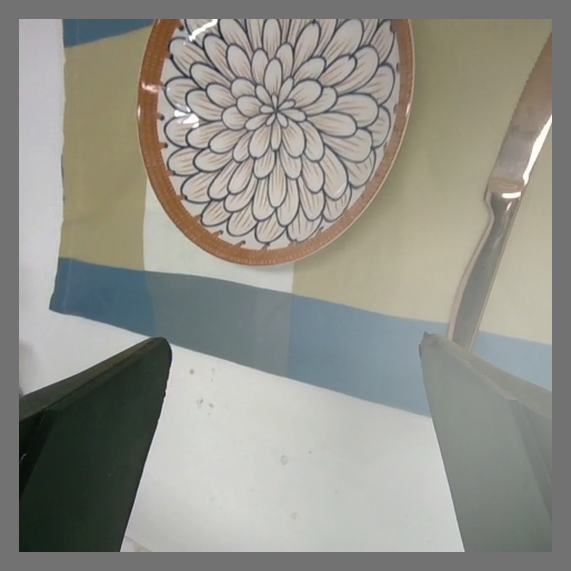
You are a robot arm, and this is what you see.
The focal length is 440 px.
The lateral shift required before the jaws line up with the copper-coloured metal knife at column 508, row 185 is 11.3cm to the right.
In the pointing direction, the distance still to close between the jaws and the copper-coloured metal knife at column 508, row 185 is 11.3cm.
